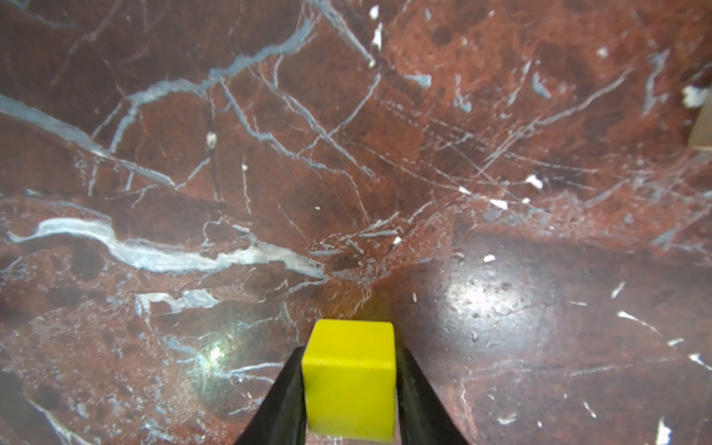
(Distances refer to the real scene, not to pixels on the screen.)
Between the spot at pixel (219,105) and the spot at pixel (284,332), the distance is 7.9 centimeters.
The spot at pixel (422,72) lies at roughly 7.1 centimeters from the camera.
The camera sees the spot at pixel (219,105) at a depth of 7.9 centimeters.
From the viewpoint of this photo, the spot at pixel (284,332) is 9.9 centimeters away.
